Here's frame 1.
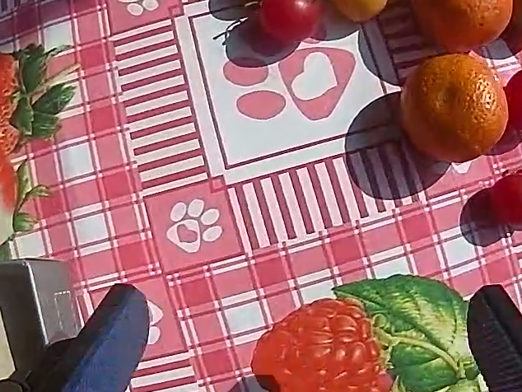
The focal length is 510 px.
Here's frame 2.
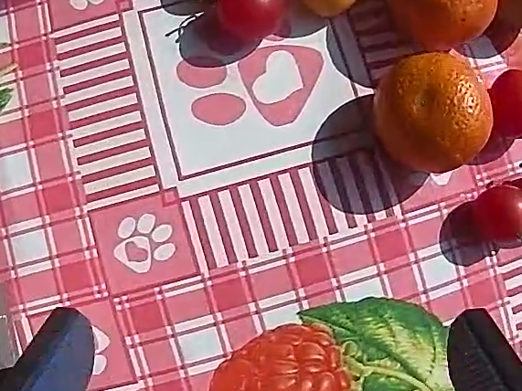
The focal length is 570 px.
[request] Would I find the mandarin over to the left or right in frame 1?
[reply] right
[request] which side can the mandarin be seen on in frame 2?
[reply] right
